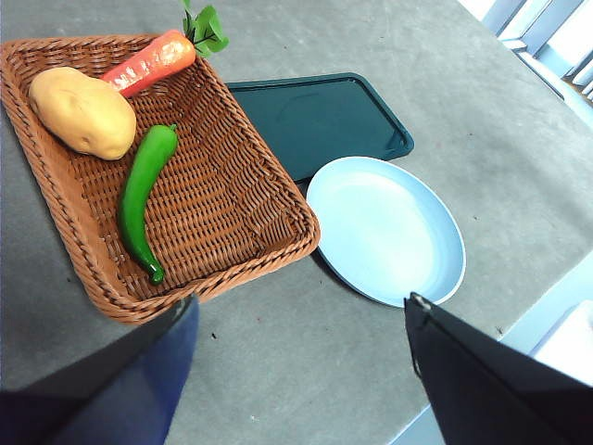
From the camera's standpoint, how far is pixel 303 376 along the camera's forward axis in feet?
1.20

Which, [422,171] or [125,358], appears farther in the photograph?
[422,171]

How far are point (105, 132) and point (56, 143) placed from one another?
0.166 feet

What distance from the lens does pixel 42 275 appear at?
33.3cm

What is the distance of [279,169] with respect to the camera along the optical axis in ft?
1.33

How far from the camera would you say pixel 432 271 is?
1.581ft

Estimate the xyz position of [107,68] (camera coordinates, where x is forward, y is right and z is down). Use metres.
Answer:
(0.434, -0.201, -0.159)

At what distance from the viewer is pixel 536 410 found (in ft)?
0.23

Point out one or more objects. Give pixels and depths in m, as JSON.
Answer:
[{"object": "basket", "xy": [233, 269], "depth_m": 0.331}, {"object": "potato", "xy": [82, 113], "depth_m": 0.352}]

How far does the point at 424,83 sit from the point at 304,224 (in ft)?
1.54

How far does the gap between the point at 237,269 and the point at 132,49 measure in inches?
10.62

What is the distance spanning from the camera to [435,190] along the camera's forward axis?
579 millimetres

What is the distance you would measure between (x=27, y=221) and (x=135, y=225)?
0.09 metres

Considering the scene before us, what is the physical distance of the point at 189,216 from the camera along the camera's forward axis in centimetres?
40.0

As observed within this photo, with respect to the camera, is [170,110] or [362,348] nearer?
[362,348]

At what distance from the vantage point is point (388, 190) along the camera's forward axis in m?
0.53

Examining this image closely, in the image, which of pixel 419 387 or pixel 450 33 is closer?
pixel 419 387

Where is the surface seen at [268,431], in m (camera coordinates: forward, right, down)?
(0.333, -0.028, 0.164)
